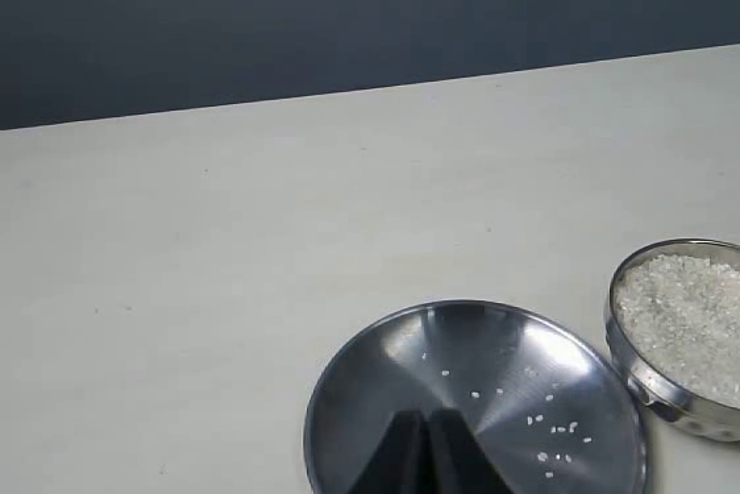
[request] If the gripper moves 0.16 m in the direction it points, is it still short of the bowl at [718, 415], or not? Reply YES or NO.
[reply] YES
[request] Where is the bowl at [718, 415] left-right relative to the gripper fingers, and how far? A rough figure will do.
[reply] 0.16 m right
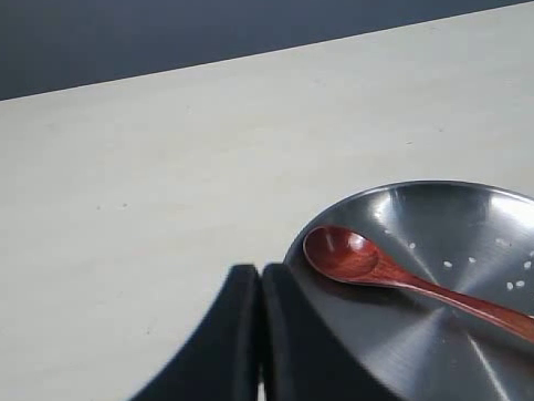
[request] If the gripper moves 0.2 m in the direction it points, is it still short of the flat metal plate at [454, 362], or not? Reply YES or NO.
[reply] NO
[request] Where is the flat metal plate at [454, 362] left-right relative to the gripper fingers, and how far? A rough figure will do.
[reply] 0.11 m right
